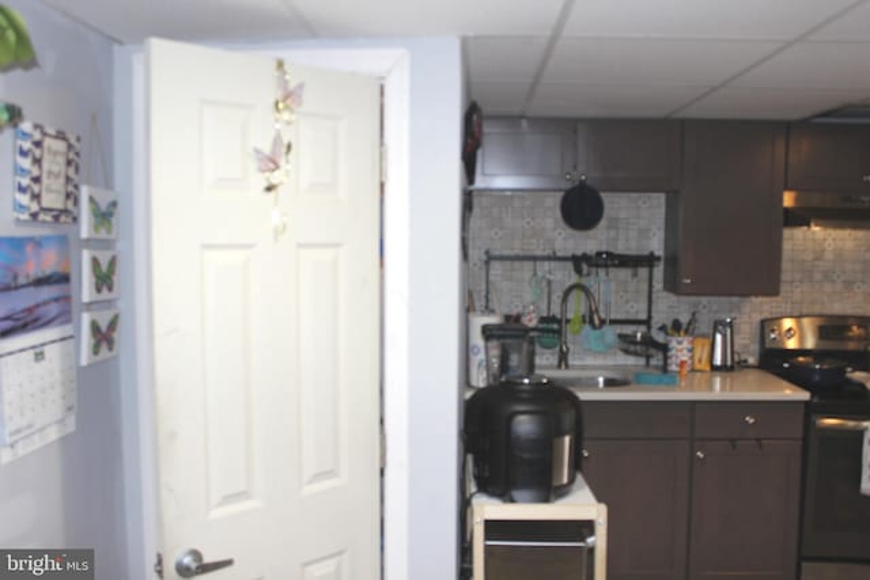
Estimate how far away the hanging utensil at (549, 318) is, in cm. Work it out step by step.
Opposite edges: (552, 279), (545, 349)
Physical size ≈ 35.7 cm
Size in the image = sqrt((552 - 545)^2 + (349 - 279)^2) = 70 px
Focal length ≈ 690 px
Depth = focal length * physical size / size in the image = 690 * 35.7 / 70 = 351.9 cm
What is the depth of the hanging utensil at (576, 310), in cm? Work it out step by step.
Opposite edges: (576, 290), (575, 335)
Physical size ≈ 22.6 cm
Size in the image = sqrt((576 - 575)^2 + (335 - 290)^2) = 45 px
Depth = focal length * physical size / size in the image = 690 * 22.6 / 45 = 346.5 cm
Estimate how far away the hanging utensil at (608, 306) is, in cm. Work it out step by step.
Opposite edges: (609, 271), (611, 349)
Physical size ≈ 39.8 cm
Size in the image = sqrt((611 - 609)^2 + (349 - 271)^2) = 78 px
Depth = focal length * physical size / size in the image = 690 * 39.8 / 78 = 352.1 cm
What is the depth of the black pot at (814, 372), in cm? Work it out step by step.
Opposite edges: (782, 365), (846, 375)
Physical size ≈ 29.0 cm
Size in the image = sqrt((846 - 782)^2 + (375 - 365)^2) = 65 px
Depth = focal length * physical size / size in the image = 690 * 29.0 / 65 = 307.8 cm
